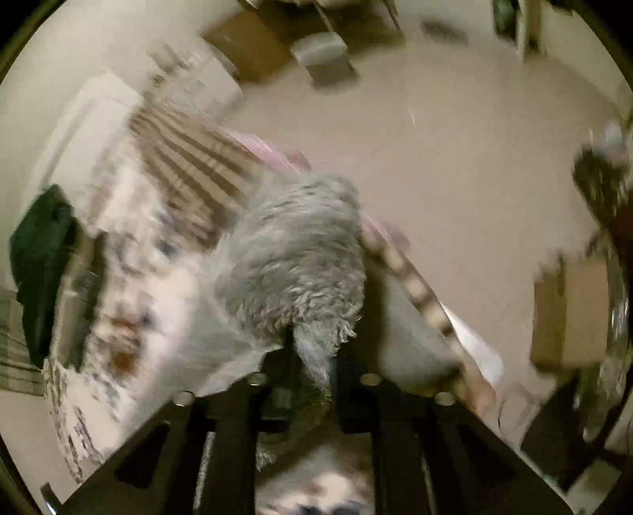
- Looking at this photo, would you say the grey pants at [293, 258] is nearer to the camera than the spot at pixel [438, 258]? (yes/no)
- Yes.
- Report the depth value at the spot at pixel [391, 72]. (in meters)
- The spot at pixel [391, 72] sits about 0.914 meters away.
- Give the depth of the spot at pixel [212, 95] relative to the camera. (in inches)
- Approximately 46.7 inches.
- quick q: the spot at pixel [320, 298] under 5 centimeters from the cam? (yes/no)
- No.
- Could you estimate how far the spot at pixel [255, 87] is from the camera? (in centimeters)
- About 128.8 centimeters.
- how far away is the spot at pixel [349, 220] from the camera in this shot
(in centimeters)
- It's roughly 10.8 centimeters from the lens.
